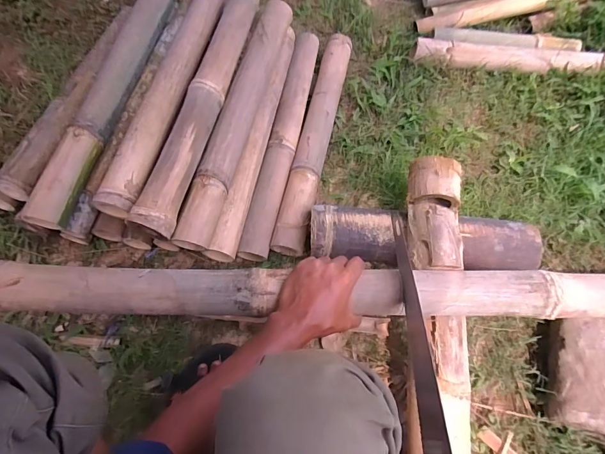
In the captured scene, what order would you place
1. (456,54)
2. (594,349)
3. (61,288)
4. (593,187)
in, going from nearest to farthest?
(61,288) → (594,349) → (593,187) → (456,54)

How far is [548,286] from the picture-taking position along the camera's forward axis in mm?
506

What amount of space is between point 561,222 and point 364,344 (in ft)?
1.66

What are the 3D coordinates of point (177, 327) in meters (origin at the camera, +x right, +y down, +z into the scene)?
(-0.233, 0.187, 0.679)

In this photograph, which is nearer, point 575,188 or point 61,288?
point 61,288

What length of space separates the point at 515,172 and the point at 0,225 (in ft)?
3.59

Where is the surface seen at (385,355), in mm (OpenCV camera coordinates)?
(150, 234, 659)

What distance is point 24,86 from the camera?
857 mm

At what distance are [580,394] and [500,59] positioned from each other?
794 millimetres

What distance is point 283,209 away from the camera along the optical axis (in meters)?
0.74

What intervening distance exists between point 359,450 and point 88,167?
26.20 inches

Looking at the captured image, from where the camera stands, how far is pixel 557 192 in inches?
31.50

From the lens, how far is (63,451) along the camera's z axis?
283mm

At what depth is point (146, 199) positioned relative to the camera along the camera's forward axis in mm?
593

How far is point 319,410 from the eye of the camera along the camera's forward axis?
21.9 cm

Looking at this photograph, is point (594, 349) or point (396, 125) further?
point (396, 125)

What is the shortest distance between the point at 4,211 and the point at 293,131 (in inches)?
24.01

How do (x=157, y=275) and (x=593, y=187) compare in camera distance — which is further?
(x=593, y=187)

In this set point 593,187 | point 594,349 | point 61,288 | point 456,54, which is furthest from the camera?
point 456,54

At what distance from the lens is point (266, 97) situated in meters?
0.79

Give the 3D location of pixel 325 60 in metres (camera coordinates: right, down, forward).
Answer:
(0.058, -0.417, 0.911)

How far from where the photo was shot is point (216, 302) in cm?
50.2

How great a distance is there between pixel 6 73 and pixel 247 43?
1.940 feet
